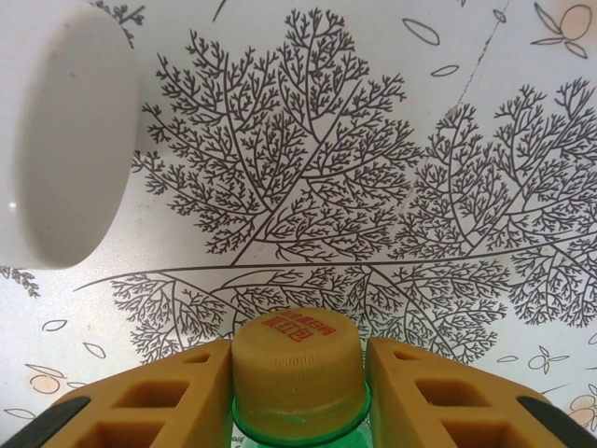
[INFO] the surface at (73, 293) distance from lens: 3.6 in
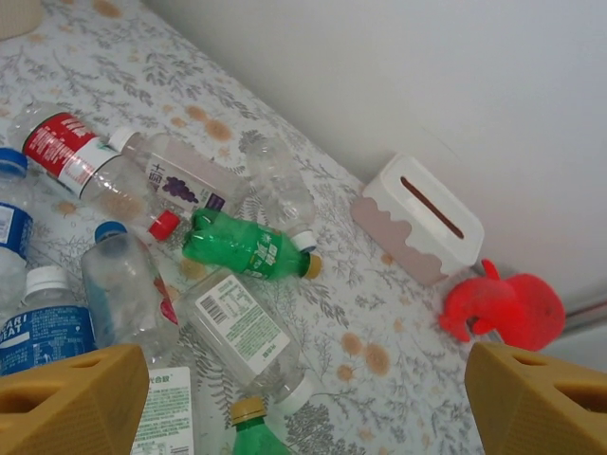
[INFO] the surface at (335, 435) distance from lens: 15.6 in
